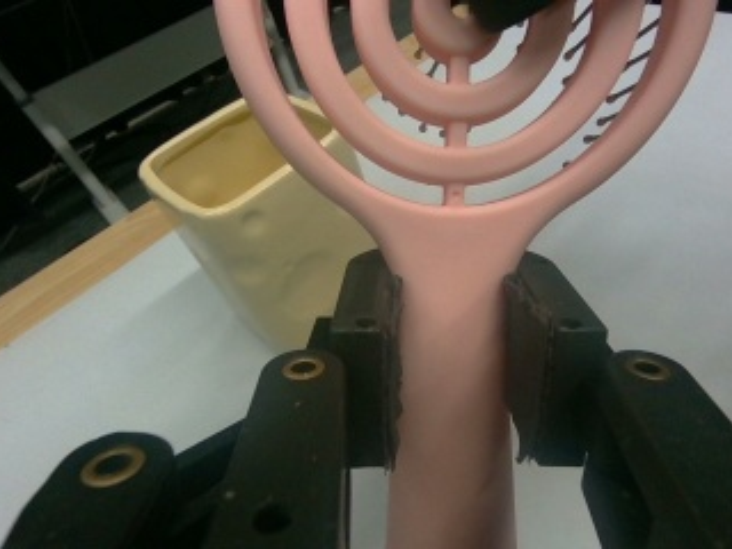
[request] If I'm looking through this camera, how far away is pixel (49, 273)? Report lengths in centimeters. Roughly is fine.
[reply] About 44 centimetres from the camera.
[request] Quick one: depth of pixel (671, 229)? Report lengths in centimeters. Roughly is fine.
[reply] 28 centimetres from the camera.
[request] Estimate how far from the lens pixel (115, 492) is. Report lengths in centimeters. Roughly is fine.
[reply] It's about 6 centimetres away.
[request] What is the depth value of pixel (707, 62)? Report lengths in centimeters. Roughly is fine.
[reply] Roughly 37 centimetres.
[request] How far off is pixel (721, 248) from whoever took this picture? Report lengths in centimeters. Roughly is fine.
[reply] I'd estimate 26 centimetres.
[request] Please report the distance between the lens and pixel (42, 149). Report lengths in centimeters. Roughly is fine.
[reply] Depth: 148 centimetres.
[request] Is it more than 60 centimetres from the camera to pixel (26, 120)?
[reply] Yes
